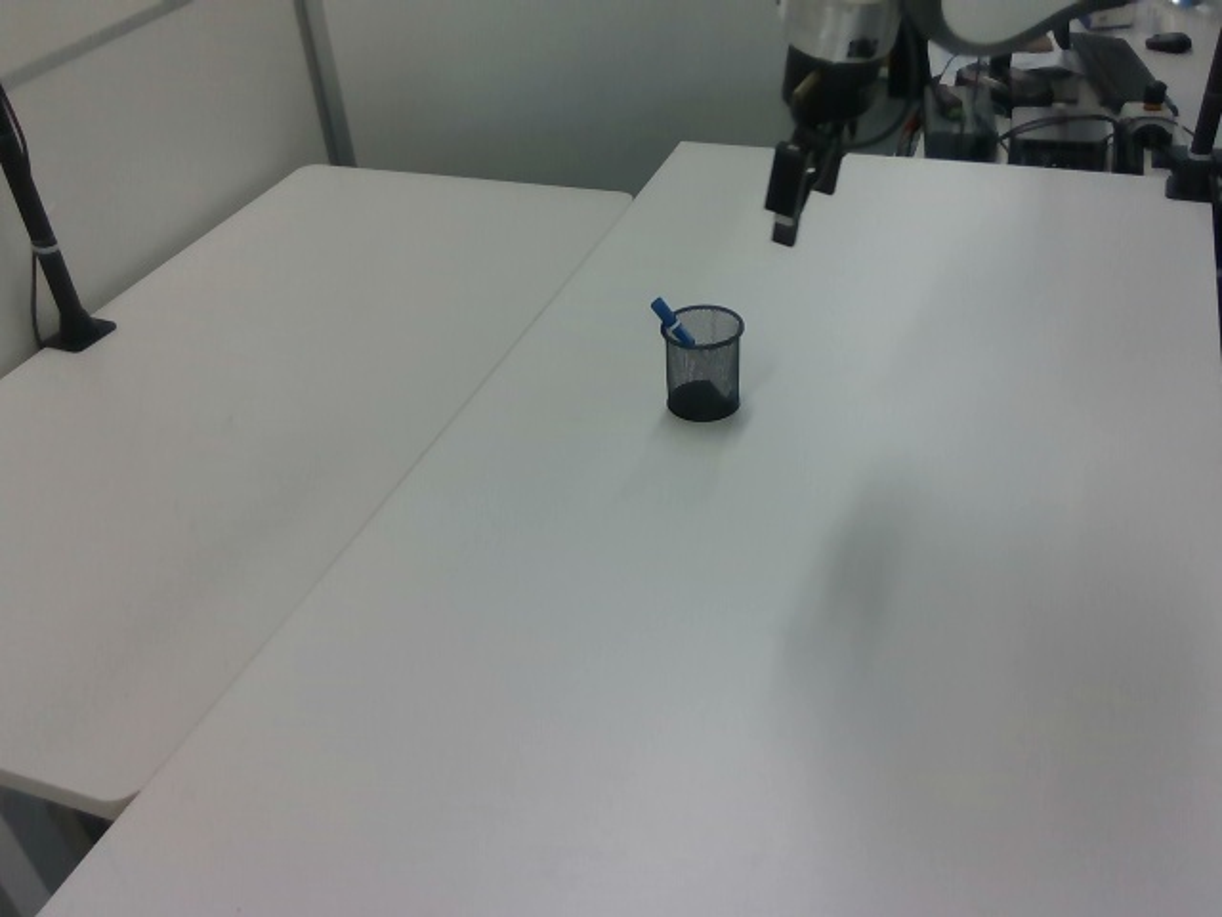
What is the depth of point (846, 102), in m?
0.925
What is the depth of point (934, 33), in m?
0.790
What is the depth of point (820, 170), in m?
0.969
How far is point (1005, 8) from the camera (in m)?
0.753
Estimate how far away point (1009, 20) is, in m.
0.759
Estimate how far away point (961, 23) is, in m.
0.766
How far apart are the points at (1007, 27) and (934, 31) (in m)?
0.048
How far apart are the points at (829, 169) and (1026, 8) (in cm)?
31.1
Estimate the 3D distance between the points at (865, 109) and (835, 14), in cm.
9.9
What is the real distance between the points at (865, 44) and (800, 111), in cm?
7.9
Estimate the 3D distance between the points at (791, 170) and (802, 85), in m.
0.067
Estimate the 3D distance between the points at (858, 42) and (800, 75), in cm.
5.6
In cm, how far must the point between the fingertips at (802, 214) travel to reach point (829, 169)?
5.1
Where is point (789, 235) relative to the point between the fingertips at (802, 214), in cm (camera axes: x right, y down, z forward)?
-1.9, 2.7, -4.4
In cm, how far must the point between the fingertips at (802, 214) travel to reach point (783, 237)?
5.7
